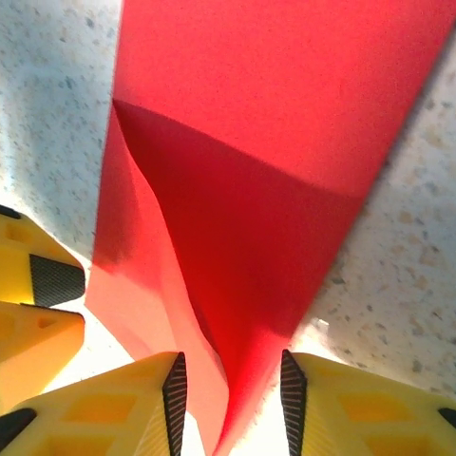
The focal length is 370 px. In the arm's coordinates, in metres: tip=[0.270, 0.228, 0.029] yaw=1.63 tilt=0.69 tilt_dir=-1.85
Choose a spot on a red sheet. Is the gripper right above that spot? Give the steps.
Red sheet: at (259, 111)
Spot straight below the gripper: (277, 336)
Gap right in the image ≈ -0.006 m
Gap up in the image ≈ 0.063 m
Image right, in the arm's axes = (cos(yaw), sin(yaw)) = (cos(1.63), sin(1.63)) = (-0.059, 0.998)
Image up, in the arm's axes = (-sin(yaw), cos(yaw)) = (-0.998, -0.059)
Move = gap right × image right + gap up × image up = -0.006 × (-0.059, 0.998) + 0.063 × (-0.998, -0.059) = (-0.063, -0.010) m
Goal = tip + move = (0.270, 0.228) + (-0.063, -0.010) = (0.207, 0.218) m
Distance to move = √((-0.063)² + (-0.010)²) = 0.064 m
Lined up (within 0.02 m)? 0.064 ≥ 0.02, so no
